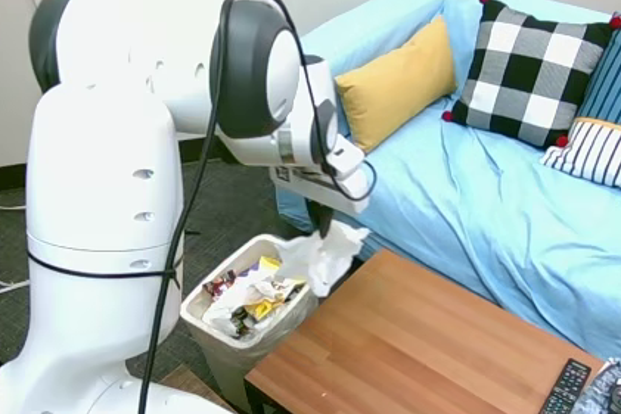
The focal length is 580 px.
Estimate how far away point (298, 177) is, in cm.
102.7
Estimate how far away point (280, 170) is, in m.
1.048
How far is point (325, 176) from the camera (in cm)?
96.1
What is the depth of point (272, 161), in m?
0.854
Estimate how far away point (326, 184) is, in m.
0.993
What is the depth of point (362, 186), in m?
0.970
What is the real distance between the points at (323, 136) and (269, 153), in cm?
8.4
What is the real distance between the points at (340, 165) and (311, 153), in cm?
10.7
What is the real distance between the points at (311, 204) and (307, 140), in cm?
24.7
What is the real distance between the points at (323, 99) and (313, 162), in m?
0.095
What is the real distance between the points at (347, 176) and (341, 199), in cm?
5.0
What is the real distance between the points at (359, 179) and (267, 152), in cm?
18.6
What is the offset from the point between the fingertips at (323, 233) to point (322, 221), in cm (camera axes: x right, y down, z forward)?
-0.2, -1.9, -4.0
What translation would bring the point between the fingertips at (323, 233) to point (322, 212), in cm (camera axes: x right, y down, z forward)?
-0.2, -3.3, -5.7
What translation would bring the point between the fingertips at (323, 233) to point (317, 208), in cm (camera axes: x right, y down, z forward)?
-1.0, -4.1, -5.6
